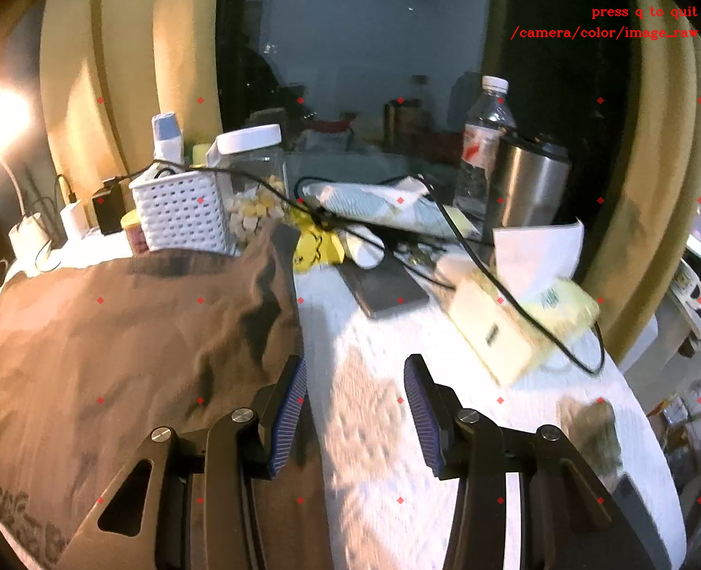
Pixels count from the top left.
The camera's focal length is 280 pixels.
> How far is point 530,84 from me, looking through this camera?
around 46.1 cm
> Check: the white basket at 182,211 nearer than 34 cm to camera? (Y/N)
Y
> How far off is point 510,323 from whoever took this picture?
around 17.6 cm
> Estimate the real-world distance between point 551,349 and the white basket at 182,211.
around 33.9 cm
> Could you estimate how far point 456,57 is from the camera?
around 46.1 cm
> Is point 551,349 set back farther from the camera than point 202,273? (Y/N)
N
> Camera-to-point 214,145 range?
around 22.9 cm
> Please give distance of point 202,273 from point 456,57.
around 66.8 cm
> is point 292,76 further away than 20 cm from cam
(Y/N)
Y
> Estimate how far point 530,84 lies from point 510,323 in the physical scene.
around 67.4 cm
